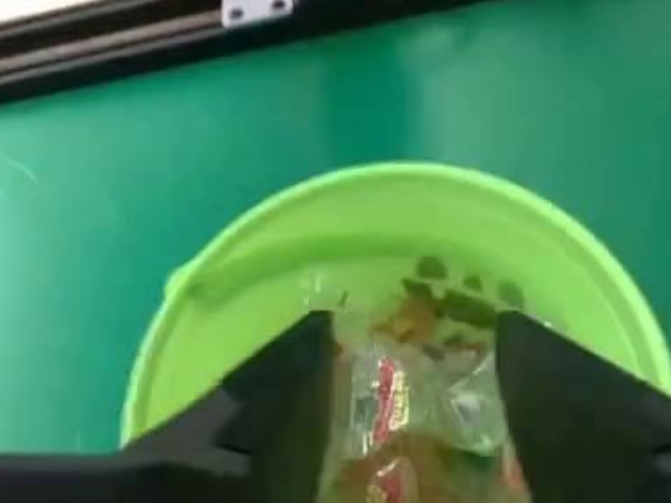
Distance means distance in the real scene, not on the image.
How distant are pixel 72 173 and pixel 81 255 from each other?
0.068m

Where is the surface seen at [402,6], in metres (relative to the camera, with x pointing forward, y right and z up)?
(0.376, 0.044, 0.162)

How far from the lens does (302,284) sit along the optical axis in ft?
0.674

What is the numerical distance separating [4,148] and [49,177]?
0.180 feet

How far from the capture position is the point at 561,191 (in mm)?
294

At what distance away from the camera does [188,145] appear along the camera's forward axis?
0.373 metres

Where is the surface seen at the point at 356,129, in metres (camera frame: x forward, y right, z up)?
(0.347, 0.013, 0.073)

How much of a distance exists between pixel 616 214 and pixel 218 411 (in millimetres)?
264

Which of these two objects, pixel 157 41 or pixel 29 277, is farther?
pixel 157 41

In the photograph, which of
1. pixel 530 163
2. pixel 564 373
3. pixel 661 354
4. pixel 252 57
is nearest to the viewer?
pixel 564 373

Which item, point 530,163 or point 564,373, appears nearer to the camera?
point 564,373

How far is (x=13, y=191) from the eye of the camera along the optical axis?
391 mm

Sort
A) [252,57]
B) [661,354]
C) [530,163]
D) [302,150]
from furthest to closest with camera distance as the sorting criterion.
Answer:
[252,57]
[302,150]
[530,163]
[661,354]

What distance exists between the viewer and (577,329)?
165 millimetres

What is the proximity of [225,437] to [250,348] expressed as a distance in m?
0.136

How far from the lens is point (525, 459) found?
88 mm

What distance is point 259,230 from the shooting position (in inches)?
7.50

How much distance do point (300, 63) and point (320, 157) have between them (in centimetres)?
8.3

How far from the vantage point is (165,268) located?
33.2 centimetres

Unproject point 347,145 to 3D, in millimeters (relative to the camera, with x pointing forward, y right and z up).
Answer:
(342, 7, 63)

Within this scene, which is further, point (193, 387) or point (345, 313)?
point (345, 313)

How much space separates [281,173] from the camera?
0.345 metres

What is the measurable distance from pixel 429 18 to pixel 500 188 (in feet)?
0.805
